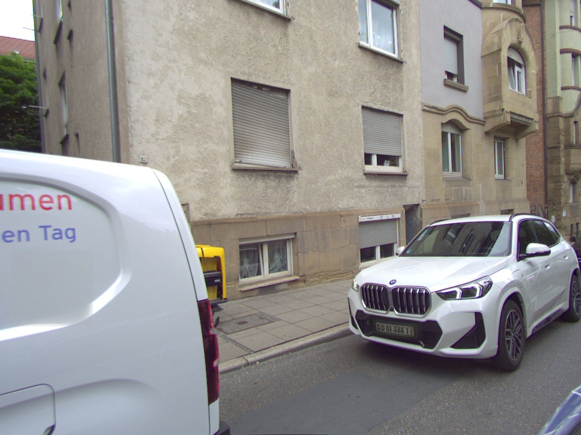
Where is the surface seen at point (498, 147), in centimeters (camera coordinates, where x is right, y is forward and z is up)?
(883, 1512, 285)

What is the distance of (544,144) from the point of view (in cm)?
2023

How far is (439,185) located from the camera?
11.7m

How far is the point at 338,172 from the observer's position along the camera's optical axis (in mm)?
8695

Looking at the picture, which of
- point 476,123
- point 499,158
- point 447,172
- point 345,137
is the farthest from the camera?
point 499,158

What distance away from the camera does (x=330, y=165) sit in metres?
8.53

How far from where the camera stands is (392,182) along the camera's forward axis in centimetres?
1001

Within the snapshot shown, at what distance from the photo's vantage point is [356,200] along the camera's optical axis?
29.8 ft

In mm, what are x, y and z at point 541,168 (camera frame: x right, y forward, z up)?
(14421, 20426, 2690)

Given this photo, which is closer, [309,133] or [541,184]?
[309,133]

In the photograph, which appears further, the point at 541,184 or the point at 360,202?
the point at 541,184

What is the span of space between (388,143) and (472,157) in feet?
16.2

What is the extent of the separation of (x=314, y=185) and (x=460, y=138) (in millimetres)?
7922

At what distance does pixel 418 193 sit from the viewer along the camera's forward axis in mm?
10805

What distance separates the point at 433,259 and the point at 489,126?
11.8 metres

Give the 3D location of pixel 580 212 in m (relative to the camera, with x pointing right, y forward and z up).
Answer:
(17.47, 21.46, 0.29)

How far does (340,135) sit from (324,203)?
1.71 metres

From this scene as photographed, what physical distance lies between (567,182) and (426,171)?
14253 mm

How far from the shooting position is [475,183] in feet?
43.2

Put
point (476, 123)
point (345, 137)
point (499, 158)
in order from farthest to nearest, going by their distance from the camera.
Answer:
1. point (499, 158)
2. point (476, 123)
3. point (345, 137)

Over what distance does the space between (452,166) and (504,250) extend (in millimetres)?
8640

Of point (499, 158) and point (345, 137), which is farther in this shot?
point (499, 158)

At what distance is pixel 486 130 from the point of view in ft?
45.5
